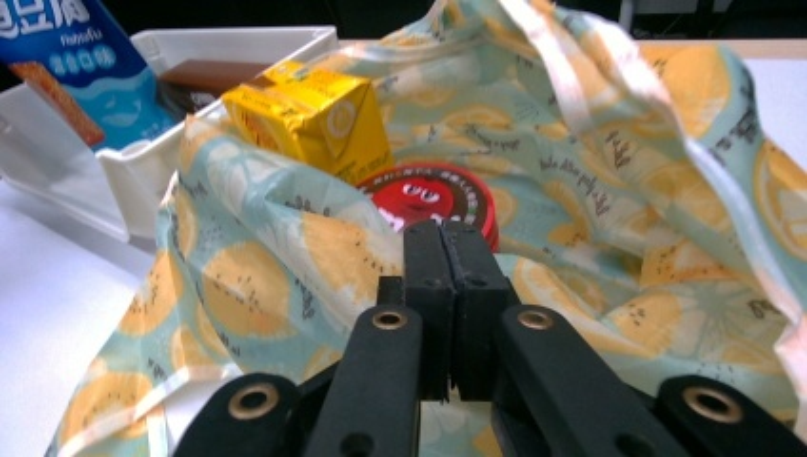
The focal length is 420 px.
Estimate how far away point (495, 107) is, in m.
0.230
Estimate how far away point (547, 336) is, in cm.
6.6
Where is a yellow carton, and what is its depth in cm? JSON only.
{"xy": [303, 111], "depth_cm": 15.9}
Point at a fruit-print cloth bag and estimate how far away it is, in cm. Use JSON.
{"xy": [472, 80], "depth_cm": 22.1}
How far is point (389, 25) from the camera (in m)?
1.579
